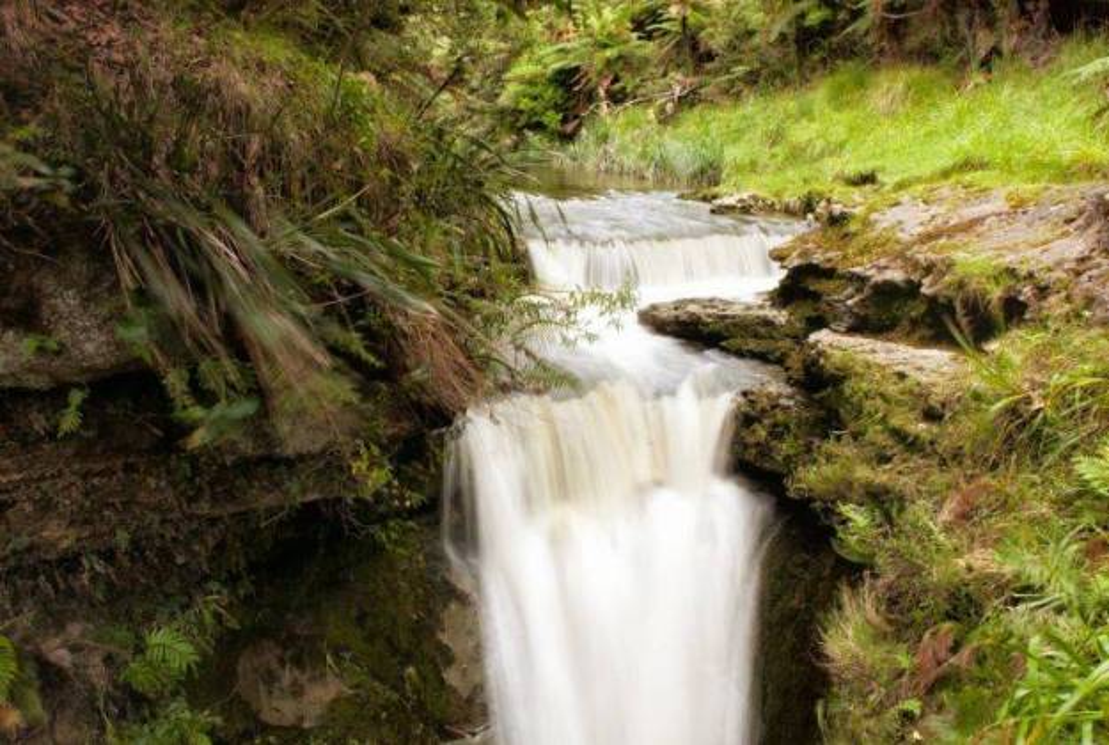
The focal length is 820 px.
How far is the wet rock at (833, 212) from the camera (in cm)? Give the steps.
Edge pixels: (808, 212), (850, 219)
Physical size ≈ 33.8 cm
Apparent size = sqrt((850 - 808)^2 + (219 - 212)^2) = 43 px
Distance from the camera = focal length * physical size / apparent size = 820 * 33.8 / 43 = 644.6 cm
